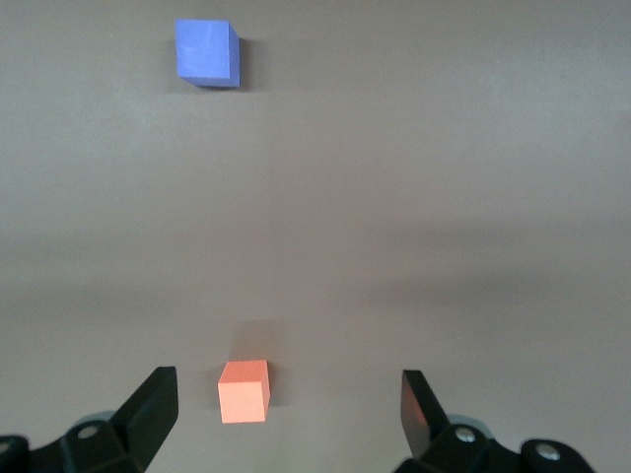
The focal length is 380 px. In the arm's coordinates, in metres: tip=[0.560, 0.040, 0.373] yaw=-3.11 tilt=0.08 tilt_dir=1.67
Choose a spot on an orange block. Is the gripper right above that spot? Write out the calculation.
Orange block: pixel (244, 381)
Going straight down, the gripper lands at: (305, 228)
Error right in the picture ≈ -0.086 m
Error up in the picture ≈ -0.202 m
Picture right, in the arm's axes = (cos(yaw), sin(yaw)) = (cos(-3.11), sin(-3.11)) = (-1.000, -0.032)
Picture up, in the arm's axes = (-sin(yaw), cos(yaw)) = (0.032, -1.000)
Move = error right * picture right + error up * picture up = -0.086 * (-1.000, -0.032) + (-0.202) * (0.032, -1.000) = (0.080, 0.205) m
Goal = tip + move = (0.560, 0.040) + (0.080, 0.205) = (0.640, 0.245) m
Length of the move = sqrt(0.080^2 + 0.205^2) = 0.220 m
Lined up (within 0.02 m)? 0.220 >= 0.02, so no
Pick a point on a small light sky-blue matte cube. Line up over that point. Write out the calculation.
Small light sky-blue matte cube: pixel (207, 43)
Going straight down, the gripper lands at: (305, 228)
Error right in the picture ≈ -0.103 m
Error up in the picture ≈ 0.220 m
Picture right, in the arm's axes = (cos(yaw), sin(yaw)) = (cos(-3.11), sin(-3.11)) = (-1.000, -0.032)
Picture up, in the arm's axes = (-sin(yaw), cos(yaw)) = (0.032, -1.000)
Move = error right * picture right + error up * picture up = -0.103 * (-1.000, -0.032) + 0.220 * (0.032, -1.000) = (0.110, -0.217) m
Goal = tip + move = (0.560, 0.040) + (0.110, -0.217) = (0.670, -0.177) m
Length of the move = sqrt(0.110^2 + (-0.217)^2) = 0.243 m
Lined up before the move (within 0.02 m)? 0.243 >= 0.02, so no
